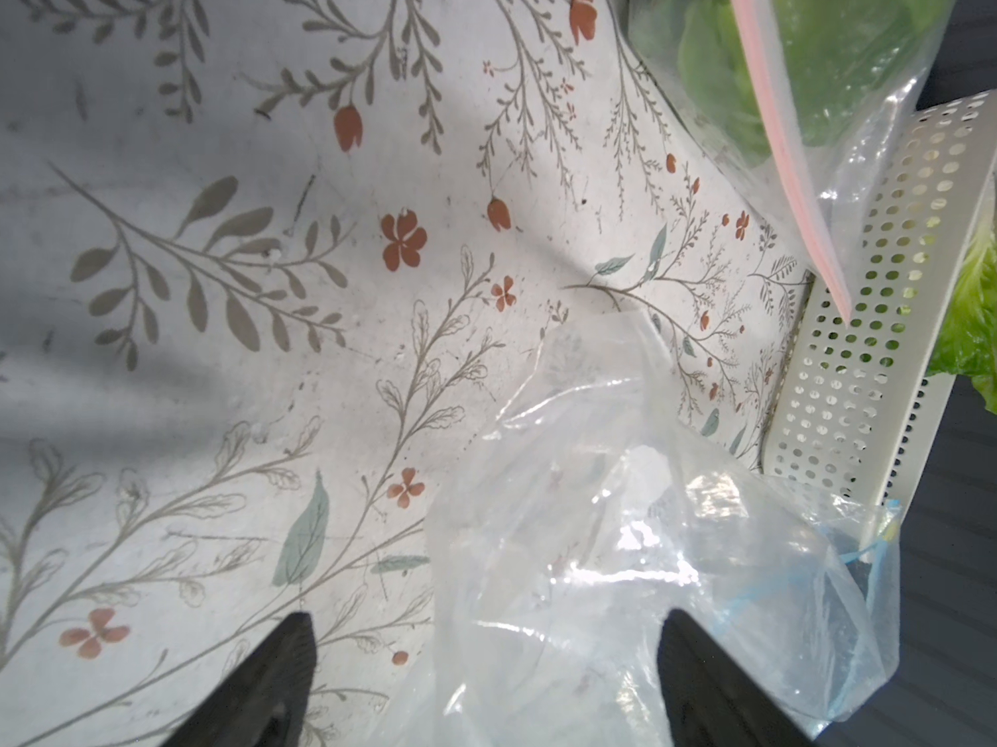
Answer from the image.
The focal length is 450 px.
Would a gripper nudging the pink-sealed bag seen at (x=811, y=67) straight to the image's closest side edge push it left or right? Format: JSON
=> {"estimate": "right"}
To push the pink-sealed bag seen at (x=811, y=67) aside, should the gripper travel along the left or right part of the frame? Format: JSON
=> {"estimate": "right"}
